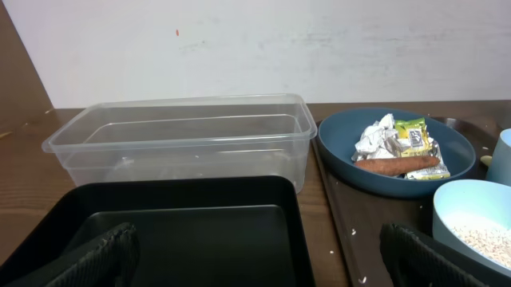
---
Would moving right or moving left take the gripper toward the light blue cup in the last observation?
Right

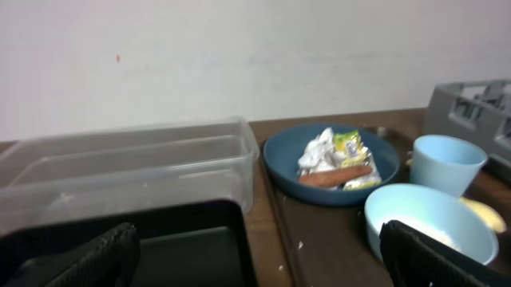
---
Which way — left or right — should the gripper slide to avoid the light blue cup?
Left

